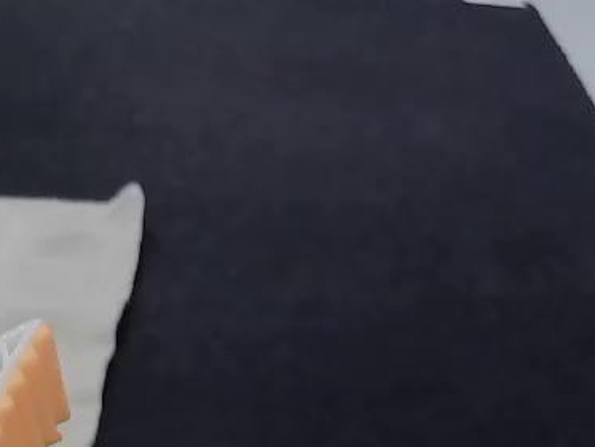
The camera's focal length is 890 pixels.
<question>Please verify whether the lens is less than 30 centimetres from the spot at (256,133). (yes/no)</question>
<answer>no</answer>
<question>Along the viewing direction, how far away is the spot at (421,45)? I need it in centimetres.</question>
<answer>74.0 centimetres</answer>
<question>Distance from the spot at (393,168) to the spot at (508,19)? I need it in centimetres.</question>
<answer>34.5 centimetres</answer>
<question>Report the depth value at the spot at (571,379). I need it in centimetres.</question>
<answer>38.8 centimetres</answer>
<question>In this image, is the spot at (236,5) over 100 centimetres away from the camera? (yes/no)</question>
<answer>no</answer>
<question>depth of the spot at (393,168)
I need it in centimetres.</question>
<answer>55.2 centimetres</answer>
